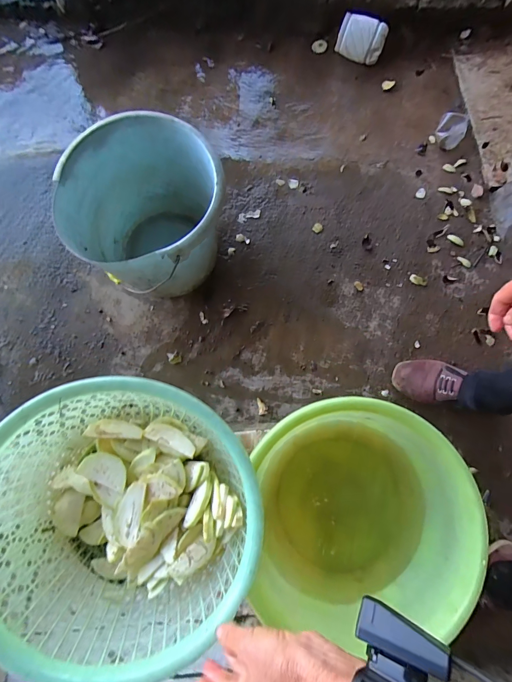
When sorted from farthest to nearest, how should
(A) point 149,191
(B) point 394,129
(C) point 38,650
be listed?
(B) point 394,129 → (A) point 149,191 → (C) point 38,650

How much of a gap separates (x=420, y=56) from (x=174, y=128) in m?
0.836

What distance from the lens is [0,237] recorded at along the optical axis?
0.853 meters

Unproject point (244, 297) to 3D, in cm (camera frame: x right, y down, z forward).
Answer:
(-2.9, -11.1, 84.7)

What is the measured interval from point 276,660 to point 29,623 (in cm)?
30.1

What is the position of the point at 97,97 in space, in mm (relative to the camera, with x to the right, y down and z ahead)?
(-496, -762, 1041)

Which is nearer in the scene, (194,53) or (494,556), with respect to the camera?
(494,556)

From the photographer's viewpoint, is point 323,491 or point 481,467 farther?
point 481,467

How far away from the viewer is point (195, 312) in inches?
33.12

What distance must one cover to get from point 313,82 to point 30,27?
918 millimetres

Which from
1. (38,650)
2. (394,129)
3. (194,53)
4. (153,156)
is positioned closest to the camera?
(38,650)

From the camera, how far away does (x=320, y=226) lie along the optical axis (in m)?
0.869

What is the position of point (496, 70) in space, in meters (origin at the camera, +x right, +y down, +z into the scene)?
(0.694, -0.780, 0.961)

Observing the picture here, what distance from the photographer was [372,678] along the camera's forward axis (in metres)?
0.253

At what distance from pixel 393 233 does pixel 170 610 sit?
0.897 meters

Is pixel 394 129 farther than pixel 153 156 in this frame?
Yes

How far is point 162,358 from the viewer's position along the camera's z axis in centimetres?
82.0

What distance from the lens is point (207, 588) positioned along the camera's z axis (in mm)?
420

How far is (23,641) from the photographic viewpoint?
0.370m

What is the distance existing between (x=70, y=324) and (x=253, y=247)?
49.9 cm

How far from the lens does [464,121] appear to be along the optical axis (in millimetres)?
900

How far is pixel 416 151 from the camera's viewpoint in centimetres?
92.4

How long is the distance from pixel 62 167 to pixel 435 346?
2.868 ft
